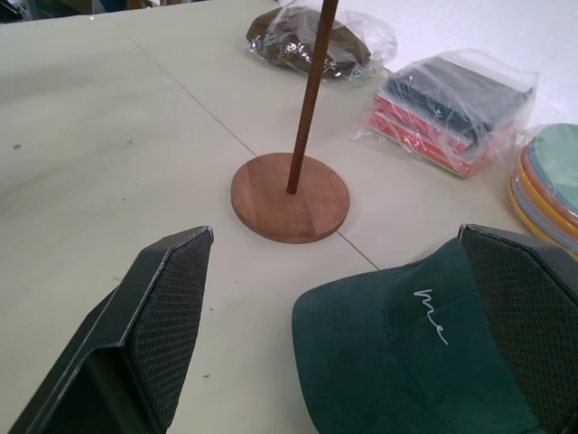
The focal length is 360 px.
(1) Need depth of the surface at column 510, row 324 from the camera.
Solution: About 7.9 centimetres.
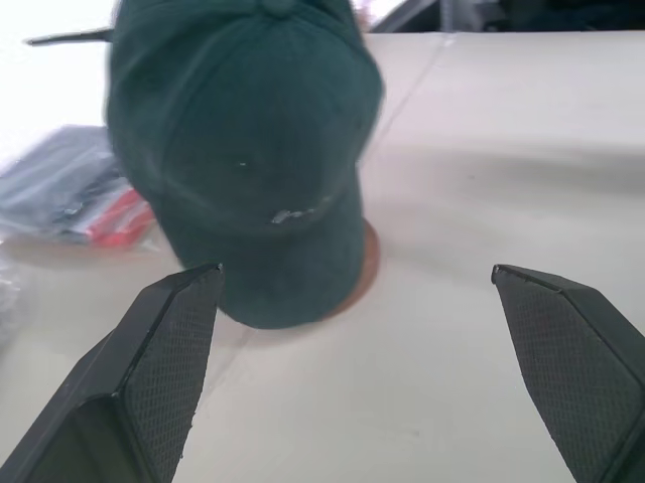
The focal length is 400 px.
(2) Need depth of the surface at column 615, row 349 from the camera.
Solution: About 6.3 centimetres.
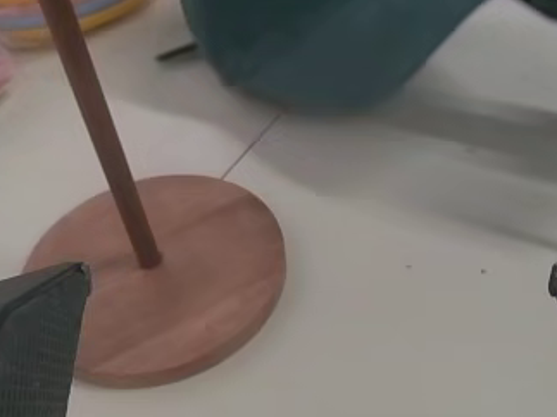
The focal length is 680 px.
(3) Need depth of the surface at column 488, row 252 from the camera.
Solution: About 34.7 centimetres.
